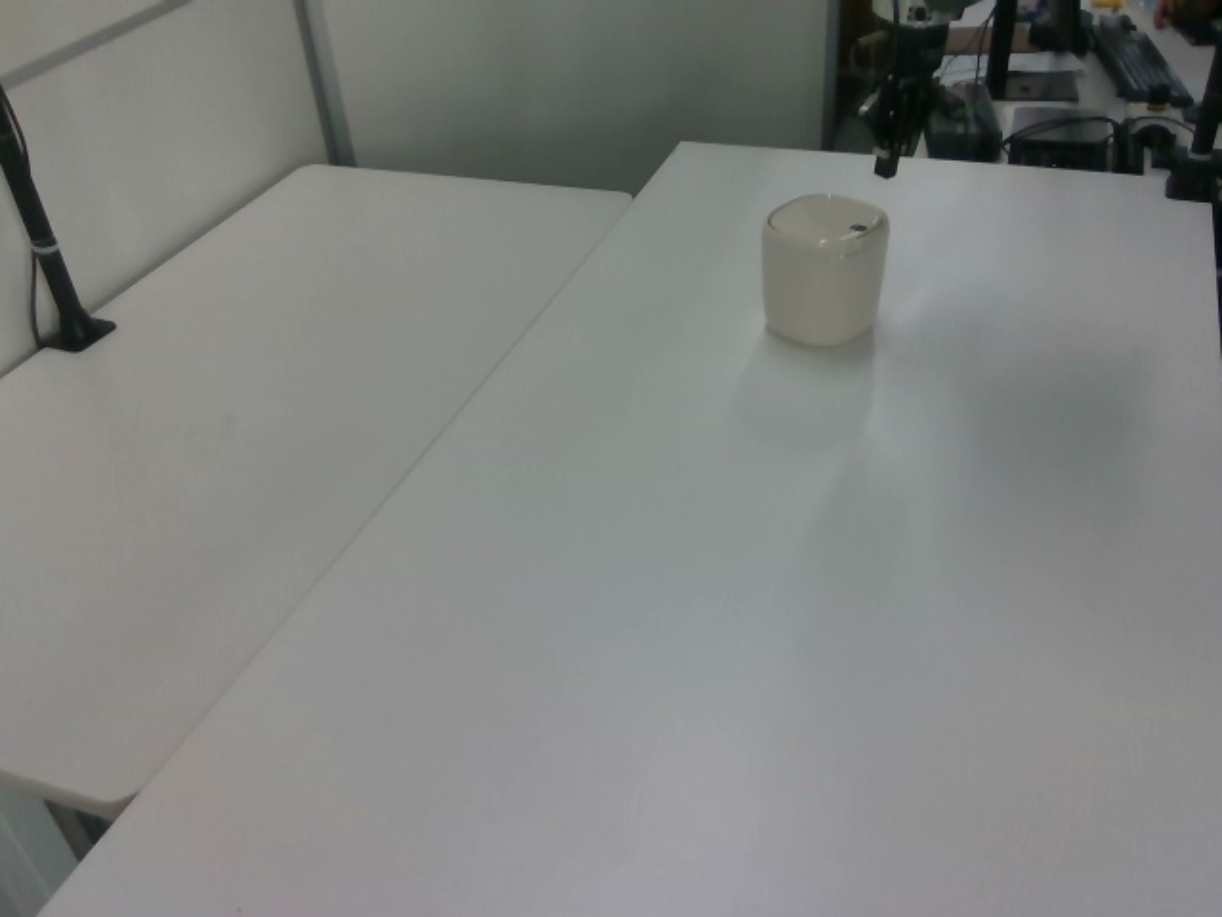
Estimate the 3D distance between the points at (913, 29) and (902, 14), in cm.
4.2
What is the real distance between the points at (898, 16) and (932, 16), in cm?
3.3
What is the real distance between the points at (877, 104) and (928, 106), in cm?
8.5
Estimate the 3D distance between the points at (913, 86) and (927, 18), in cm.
9.6
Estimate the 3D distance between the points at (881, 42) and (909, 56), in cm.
3.4
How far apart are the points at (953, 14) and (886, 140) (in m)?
0.14
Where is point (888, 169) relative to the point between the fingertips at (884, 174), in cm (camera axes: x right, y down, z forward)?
0.1, -0.3, -1.6
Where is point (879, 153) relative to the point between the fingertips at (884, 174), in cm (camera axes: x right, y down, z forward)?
-1.2, -1.8, -2.3
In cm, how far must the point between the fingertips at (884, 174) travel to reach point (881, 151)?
3.3
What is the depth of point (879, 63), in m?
1.22
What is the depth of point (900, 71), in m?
1.21
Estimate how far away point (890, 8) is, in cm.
116.9
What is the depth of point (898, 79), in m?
1.22
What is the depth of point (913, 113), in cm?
126.1
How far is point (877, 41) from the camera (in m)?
1.21
